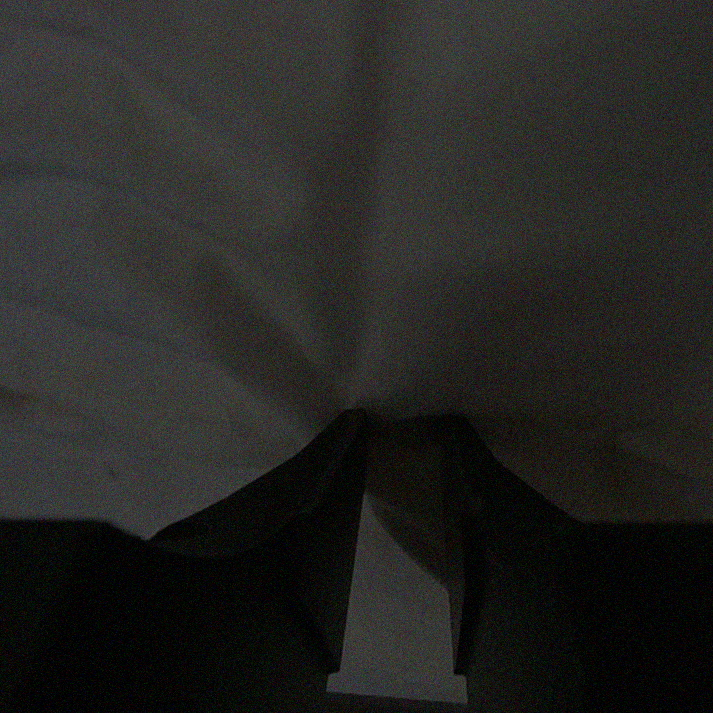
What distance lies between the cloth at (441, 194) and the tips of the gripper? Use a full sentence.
The separation between the fingertips and the cloth at (441, 194) measures 0.061 m.
